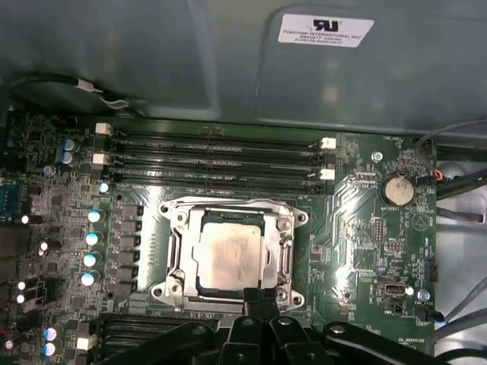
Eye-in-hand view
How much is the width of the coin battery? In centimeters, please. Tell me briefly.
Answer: Somewhere near 2.3 cm.
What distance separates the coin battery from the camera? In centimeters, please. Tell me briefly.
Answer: Around 20.6 cm.
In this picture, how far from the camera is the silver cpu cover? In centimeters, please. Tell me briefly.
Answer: 20.5 cm or so.
